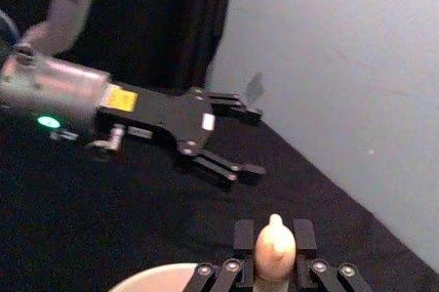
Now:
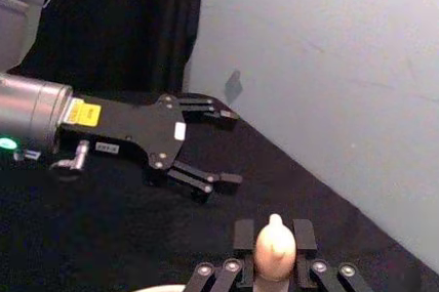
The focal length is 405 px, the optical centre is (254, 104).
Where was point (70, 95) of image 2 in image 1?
[109, 82]
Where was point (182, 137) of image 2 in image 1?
[209, 128]
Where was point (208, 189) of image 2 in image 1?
[233, 177]
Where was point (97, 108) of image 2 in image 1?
[133, 95]
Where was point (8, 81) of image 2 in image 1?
[54, 64]
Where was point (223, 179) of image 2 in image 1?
[247, 170]
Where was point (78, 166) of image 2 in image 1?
[113, 147]
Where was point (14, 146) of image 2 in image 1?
[57, 124]
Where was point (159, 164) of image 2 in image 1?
[187, 150]
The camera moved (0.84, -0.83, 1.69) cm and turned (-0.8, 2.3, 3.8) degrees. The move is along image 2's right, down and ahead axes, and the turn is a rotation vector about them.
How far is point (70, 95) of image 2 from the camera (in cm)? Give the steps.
In image 1: (109, 82)
Lens distortion: small
Corrected for the turn = (109, 82) rotated by (0.8, -2.3, -3.8) degrees = (89, 86)
Disparity in x = 89 - 70 = 19 px
Pixels from centre = 89 - 254 = -165 px
Depth = (focal length × move right - pixels from centre × move ahead) / disparity = (405 × 0.84 - (-165) × 1.69) / 19 = (340.2 - (-278.85)) / 19 = 619.05 / 19 = 32.6 cm
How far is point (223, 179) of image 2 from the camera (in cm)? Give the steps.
In image 1: (247, 170)
Lens distortion: small
Corrected for the turn = (247, 170) rotated by (0.8, -2.3, -3.8) degrees = (235, 165)
Disparity in y = 165 - 179 = -14 px
Pixels from centre = 165 - 104 = 61 px
Depth = (focal length × move down - pixels from centre × move ahead) / disparity = (405 × (-0.83) - 61 × 1.69) / (-14) = (-336.15 - 103.09) / (-14) = -439.24 / (-14) = 31.4 cm
